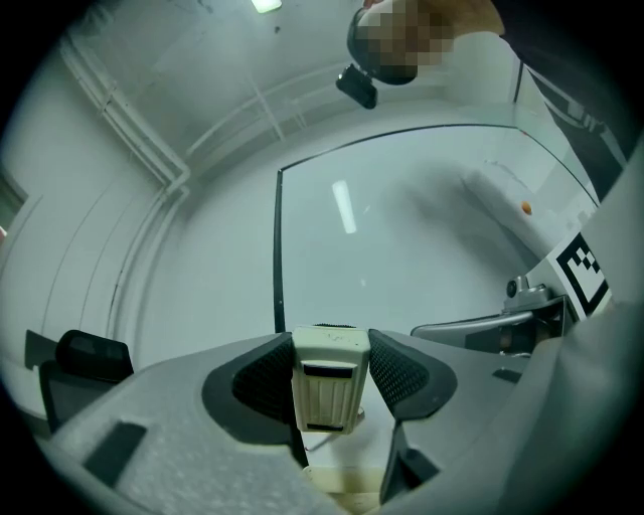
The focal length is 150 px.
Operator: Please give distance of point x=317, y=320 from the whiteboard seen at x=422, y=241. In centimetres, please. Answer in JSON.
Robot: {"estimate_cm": 21.0}
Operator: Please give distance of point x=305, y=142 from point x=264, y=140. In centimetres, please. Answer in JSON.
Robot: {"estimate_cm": 68.1}
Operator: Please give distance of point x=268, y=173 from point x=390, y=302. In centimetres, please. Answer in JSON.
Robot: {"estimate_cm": 134.8}
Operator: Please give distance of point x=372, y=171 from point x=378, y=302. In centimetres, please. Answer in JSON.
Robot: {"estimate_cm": 29.9}
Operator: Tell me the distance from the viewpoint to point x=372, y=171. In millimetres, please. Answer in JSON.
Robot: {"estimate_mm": 328}
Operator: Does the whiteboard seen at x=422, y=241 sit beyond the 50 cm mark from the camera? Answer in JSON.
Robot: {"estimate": false}
